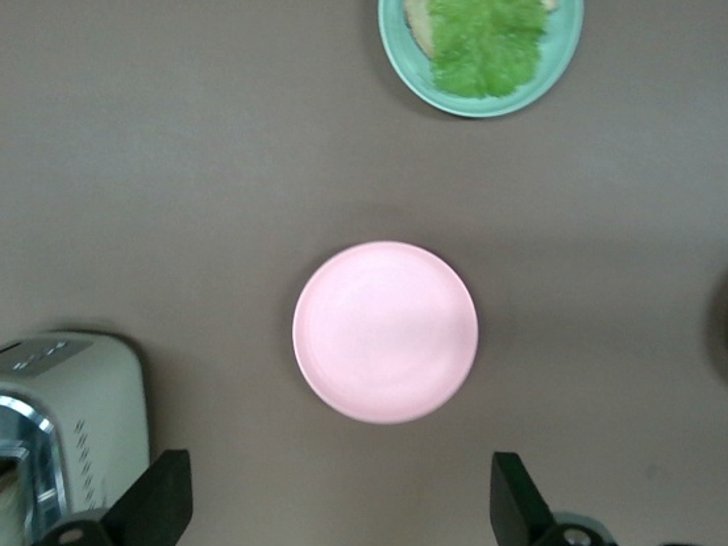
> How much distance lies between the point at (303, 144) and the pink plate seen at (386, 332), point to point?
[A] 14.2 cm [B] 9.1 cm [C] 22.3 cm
[C]
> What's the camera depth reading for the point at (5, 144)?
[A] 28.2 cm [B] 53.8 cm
[B]
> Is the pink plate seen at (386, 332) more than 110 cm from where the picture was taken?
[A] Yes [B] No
[B]
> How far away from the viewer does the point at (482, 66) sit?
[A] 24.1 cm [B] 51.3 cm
[B]
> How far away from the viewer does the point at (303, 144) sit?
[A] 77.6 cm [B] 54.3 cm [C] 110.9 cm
[B]
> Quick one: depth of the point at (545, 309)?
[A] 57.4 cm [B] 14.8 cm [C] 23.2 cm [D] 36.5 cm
[A]
